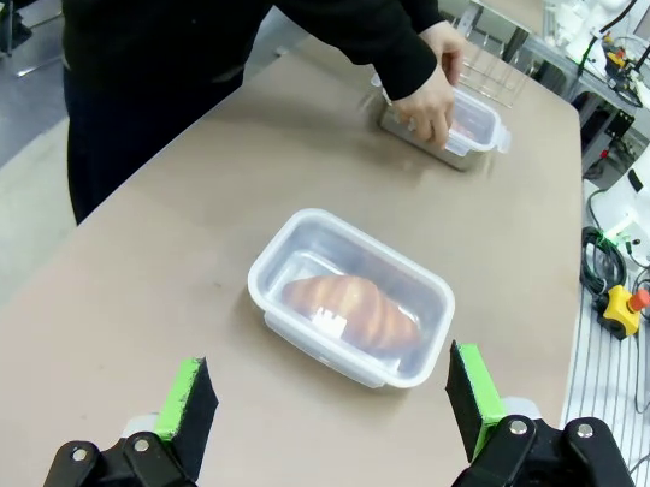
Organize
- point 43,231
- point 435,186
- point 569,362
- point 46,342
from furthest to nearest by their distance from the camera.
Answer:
1. point 43,231
2. point 435,186
3. point 569,362
4. point 46,342

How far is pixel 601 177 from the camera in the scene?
6.147 ft

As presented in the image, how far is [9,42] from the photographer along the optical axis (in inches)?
60.00

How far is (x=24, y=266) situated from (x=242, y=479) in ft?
4.430

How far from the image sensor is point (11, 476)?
27.8 centimetres

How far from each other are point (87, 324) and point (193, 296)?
0.114m

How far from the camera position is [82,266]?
41.7 centimetres

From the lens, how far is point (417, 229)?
56.7 cm

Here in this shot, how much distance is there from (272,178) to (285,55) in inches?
12.21

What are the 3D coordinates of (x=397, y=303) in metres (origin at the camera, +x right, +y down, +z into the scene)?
(0.081, 0.067, 0.477)

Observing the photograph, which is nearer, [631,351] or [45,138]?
[631,351]

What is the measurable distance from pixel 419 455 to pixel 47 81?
2.263m

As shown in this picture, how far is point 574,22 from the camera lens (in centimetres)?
182.1

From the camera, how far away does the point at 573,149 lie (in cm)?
81.4

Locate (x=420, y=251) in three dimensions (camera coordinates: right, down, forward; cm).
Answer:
(12.1, 1.1, 54.5)

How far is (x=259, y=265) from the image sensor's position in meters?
0.408

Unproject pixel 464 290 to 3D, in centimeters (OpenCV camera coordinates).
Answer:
(17.5, 5.9, 52.9)

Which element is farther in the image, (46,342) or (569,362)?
(569,362)

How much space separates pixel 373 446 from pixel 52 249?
1394mm

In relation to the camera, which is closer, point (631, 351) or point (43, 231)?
point (631, 351)

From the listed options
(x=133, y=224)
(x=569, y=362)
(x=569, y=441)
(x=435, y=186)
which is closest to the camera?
(x=569, y=441)

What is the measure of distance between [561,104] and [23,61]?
2456 mm

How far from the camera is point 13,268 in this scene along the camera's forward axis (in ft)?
4.112
